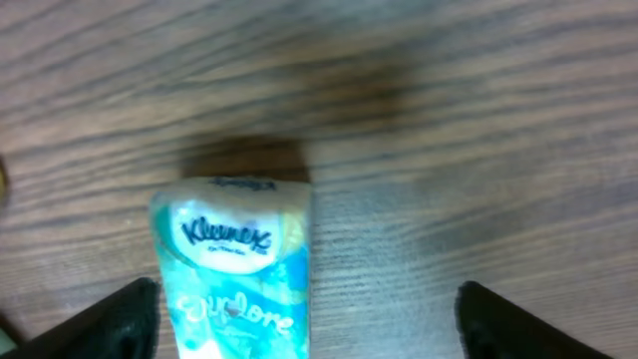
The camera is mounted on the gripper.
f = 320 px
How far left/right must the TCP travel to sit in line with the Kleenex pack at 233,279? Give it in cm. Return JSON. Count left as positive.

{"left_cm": 2.7}

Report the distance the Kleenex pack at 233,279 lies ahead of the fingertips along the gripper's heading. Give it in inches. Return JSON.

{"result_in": 0.5}

